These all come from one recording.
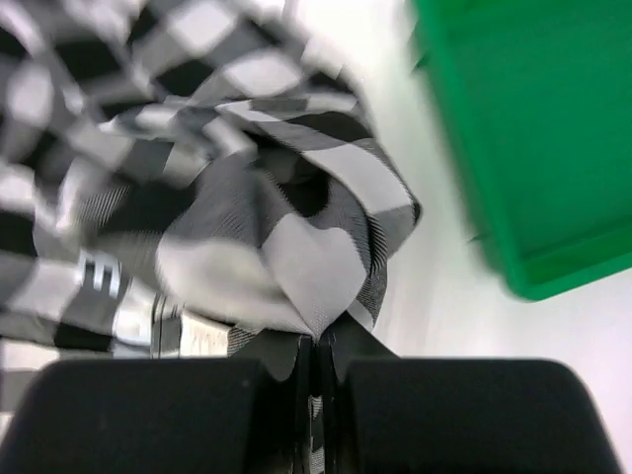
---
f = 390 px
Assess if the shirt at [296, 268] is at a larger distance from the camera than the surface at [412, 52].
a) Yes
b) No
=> b
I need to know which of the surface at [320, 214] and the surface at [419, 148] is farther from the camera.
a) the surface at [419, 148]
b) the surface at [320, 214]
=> a
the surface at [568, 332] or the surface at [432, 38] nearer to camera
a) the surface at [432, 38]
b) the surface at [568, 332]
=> a
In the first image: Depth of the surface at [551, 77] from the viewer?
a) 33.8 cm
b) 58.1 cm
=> a
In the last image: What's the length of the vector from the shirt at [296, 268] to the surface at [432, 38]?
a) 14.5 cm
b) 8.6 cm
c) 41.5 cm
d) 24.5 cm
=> d
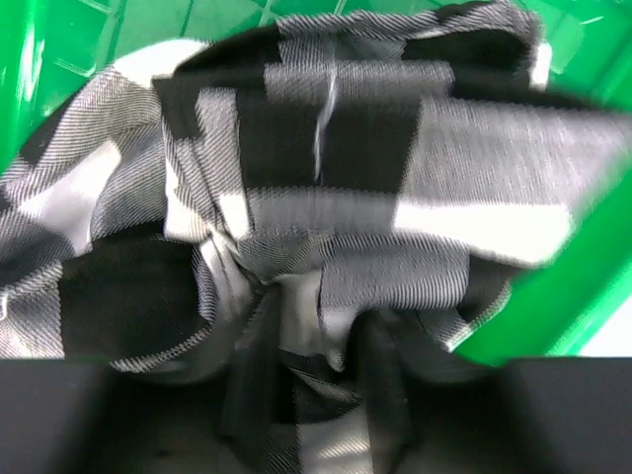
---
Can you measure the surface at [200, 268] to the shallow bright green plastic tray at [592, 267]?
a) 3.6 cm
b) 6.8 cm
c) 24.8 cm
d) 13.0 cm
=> d
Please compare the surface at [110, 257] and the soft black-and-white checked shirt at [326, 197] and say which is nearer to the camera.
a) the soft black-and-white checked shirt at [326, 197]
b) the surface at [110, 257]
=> a
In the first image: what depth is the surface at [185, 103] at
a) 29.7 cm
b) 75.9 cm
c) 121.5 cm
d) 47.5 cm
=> a
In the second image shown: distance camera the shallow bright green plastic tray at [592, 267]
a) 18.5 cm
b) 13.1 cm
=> b
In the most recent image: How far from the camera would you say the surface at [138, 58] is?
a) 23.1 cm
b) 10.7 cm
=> b
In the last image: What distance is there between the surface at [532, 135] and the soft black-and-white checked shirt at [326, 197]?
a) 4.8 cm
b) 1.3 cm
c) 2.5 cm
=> a
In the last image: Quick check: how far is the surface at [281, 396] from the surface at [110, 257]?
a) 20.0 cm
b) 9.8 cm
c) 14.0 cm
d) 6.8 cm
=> d
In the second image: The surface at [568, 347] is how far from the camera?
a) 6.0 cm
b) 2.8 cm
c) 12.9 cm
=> c
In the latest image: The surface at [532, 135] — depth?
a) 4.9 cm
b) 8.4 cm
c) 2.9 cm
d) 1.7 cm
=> b
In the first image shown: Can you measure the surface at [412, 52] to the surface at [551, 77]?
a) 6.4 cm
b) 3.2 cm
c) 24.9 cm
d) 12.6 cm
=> d
